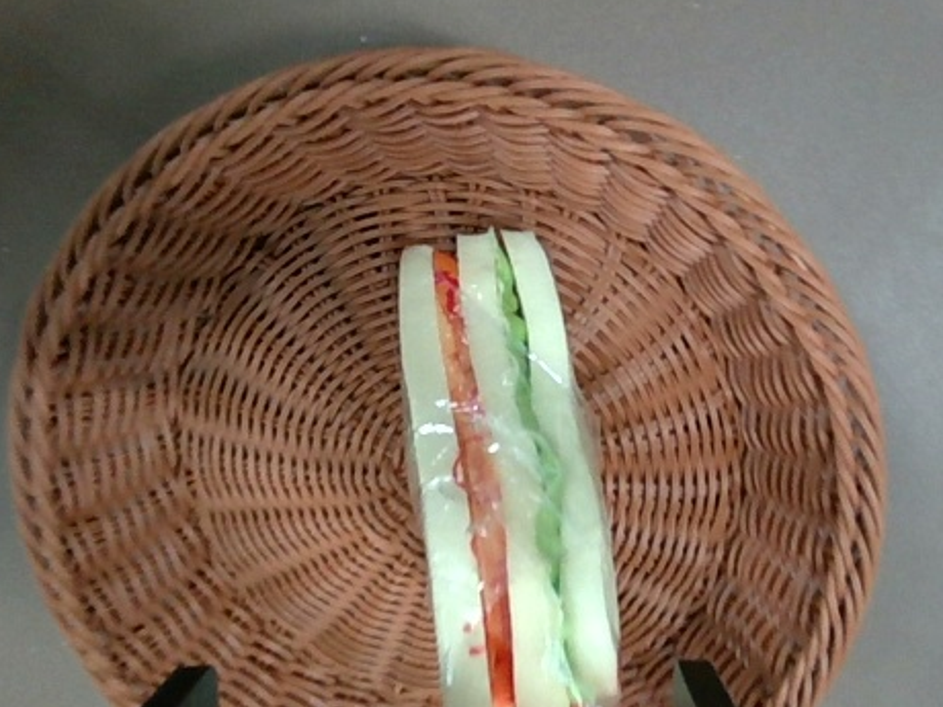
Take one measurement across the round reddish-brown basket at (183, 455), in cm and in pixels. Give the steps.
Actual size ≈ 28.5 cm
Edge pixels: (11, 445), (882, 445)
Size in the image = 882 - 11 = 871 px
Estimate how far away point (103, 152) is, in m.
0.29
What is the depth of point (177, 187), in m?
0.24
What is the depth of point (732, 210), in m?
0.23
